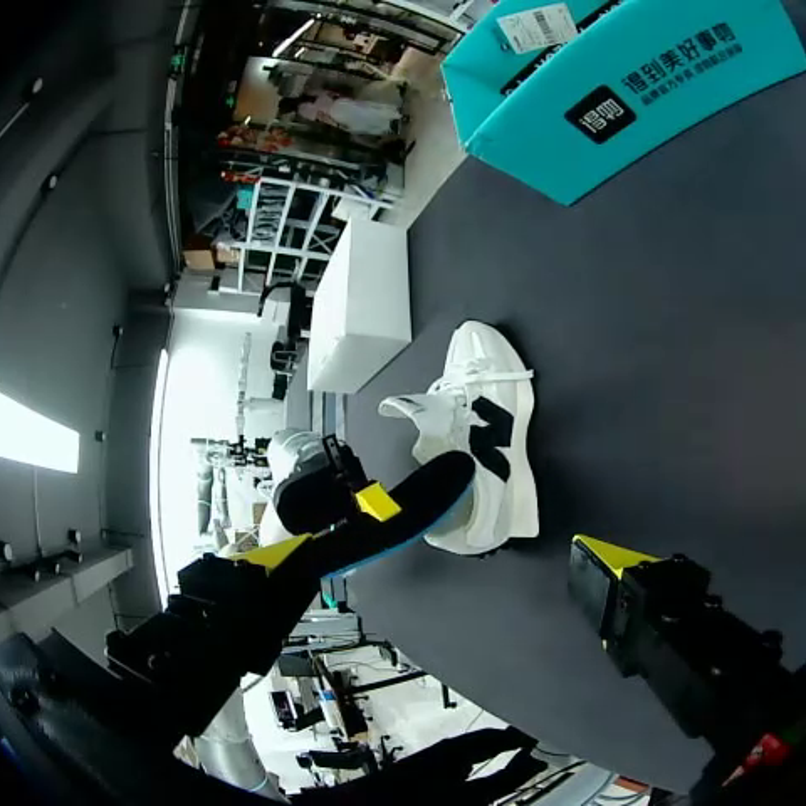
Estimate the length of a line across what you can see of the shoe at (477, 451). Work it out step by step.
Actual size ≈ 21.9 cm
Edges: (445, 364), (509, 537)
Size in the image = √((509 - 445)² + (537 - 364)²) = 184 px
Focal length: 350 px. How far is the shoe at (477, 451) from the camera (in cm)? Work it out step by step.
Distance from the camera = focal length · actual size / size in the image = 350 · 21.9 / 184 = 41.7 cm
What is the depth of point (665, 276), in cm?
26.0
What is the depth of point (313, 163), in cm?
255.9
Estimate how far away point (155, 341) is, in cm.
368.0
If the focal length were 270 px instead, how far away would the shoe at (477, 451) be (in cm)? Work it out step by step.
Distance from the camera = focal length · actual size / size in the image = 270 · 21.9 / 184 = 32.1 cm
